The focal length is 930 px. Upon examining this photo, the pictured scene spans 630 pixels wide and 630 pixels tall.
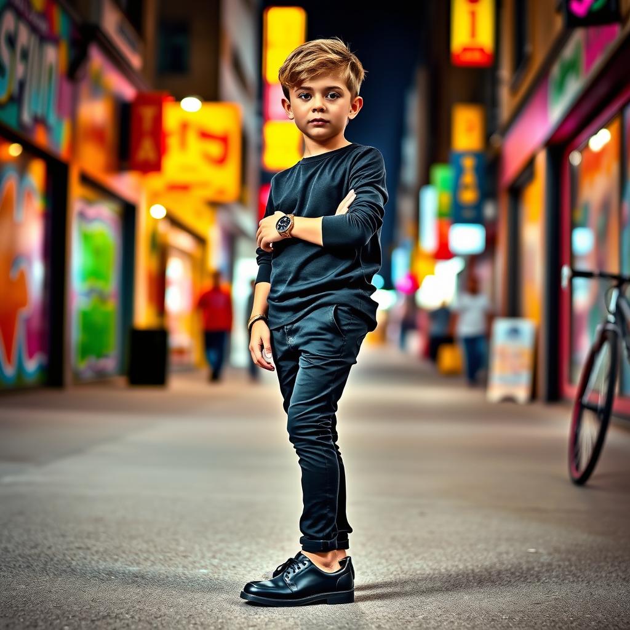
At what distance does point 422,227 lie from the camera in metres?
35.4

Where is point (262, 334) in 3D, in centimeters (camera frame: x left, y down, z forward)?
(18, 7, 310)

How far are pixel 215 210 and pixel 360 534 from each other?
22.7 metres

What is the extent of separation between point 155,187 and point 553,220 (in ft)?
28.7

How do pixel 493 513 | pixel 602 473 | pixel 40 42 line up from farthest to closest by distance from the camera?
pixel 40 42
pixel 602 473
pixel 493 513

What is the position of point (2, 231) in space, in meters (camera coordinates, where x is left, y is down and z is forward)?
(3.69, -0.98, 10.96)

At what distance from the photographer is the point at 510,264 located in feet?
52.2

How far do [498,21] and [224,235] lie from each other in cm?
1368

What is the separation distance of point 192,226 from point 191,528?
19418mm

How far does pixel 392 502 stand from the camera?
500cm

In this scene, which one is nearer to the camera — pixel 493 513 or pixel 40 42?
pixel 493 513

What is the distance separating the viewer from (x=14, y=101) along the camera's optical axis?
35.7 ft

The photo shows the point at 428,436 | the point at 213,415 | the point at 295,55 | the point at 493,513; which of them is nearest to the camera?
the point at 295,55

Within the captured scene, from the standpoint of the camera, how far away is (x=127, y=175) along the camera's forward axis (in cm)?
1650

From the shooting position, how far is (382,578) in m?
3.39

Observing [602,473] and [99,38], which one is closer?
[602,473]

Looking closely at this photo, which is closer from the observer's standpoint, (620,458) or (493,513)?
(493,513)

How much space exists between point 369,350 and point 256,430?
38.2 m

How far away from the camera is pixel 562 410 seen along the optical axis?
11.5 m

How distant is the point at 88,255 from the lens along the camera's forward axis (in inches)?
572

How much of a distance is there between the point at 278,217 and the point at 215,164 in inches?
614

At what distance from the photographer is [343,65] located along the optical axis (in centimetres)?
300

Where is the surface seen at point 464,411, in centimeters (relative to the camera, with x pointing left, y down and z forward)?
(-176, 114, 1092)
